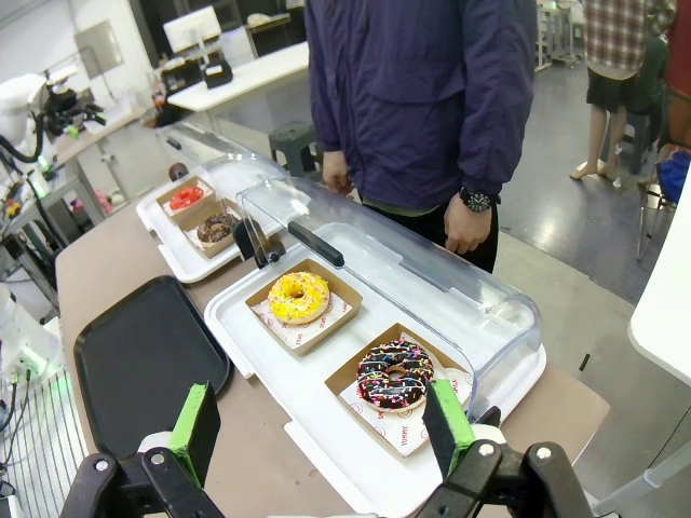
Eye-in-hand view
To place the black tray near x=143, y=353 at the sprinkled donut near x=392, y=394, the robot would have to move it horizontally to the right in the image.
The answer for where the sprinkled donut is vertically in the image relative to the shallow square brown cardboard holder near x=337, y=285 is down.
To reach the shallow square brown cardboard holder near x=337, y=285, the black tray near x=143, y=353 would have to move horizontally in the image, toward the right.
